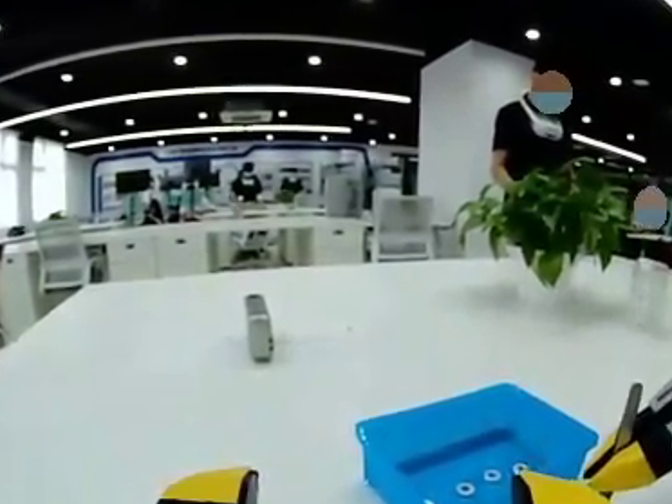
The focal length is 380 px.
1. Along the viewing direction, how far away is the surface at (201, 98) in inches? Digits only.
209.3
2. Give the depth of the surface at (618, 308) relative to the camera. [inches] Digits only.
28.1
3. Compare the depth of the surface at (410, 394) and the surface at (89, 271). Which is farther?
surface at (89, 271)
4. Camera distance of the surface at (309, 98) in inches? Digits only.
209.2
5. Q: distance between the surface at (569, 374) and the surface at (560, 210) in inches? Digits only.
13.6
